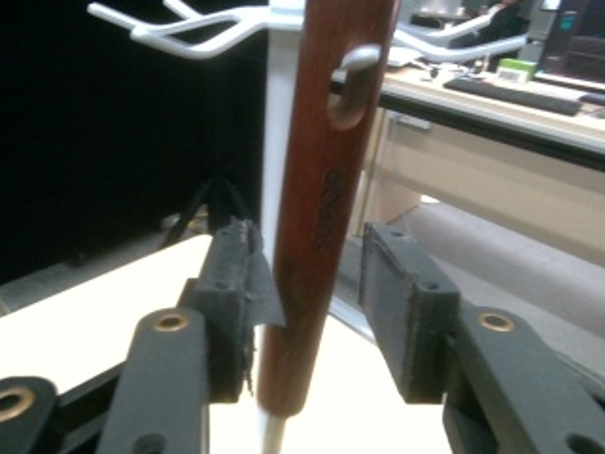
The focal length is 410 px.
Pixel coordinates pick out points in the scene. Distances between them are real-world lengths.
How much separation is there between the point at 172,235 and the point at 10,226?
545 mm

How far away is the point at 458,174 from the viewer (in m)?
1.610

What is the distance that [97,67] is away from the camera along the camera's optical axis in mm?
1202

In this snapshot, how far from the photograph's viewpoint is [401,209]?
7.071ft

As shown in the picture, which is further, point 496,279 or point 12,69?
point 496,279

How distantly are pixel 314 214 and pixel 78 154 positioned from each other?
141.3 cm

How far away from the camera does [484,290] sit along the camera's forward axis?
1.797 m

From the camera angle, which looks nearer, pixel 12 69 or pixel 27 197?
pixel 12 69

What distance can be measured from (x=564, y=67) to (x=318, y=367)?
167.9 cm

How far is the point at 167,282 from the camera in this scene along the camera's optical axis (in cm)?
62.1

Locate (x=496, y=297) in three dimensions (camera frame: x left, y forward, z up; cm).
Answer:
(-79.9, 176.7, -29.4)

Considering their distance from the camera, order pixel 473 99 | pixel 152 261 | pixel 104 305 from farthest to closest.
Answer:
pixel 473 99 > pixel 152 261 > pixel 104 305

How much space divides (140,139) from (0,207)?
0.490 metres

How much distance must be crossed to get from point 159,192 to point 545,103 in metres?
1.394

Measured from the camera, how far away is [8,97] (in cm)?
107.0

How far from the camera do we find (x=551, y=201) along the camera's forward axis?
4.718 ft

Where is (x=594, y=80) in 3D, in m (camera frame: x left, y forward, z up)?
(-1.077, 1.603, 0.543)

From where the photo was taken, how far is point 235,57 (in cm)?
137.7

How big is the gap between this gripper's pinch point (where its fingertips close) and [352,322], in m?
0.515

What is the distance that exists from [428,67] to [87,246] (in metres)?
1.585

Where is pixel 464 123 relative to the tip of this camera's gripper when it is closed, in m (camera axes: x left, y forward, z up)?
(-0.397, 0.934, 0.261)

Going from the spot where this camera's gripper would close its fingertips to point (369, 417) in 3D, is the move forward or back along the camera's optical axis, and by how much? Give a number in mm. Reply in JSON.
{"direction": "forward", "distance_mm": 364}

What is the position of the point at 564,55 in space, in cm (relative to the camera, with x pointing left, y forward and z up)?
(-98.6, 162.7, 64.8)

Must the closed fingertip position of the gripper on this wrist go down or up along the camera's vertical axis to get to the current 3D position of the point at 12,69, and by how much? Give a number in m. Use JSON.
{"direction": "up", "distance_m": 0.434}

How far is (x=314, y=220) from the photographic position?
0.296 feet

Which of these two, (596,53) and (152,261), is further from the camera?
(596,53)

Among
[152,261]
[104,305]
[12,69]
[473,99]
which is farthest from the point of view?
[473,99]
